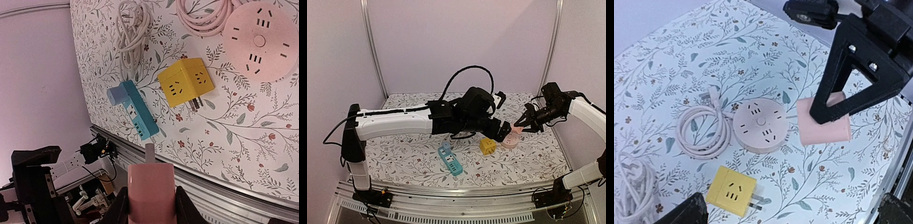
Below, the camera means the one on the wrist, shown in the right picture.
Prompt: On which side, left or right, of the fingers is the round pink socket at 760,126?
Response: left

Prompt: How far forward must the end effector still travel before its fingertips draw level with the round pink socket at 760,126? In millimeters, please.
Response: 238

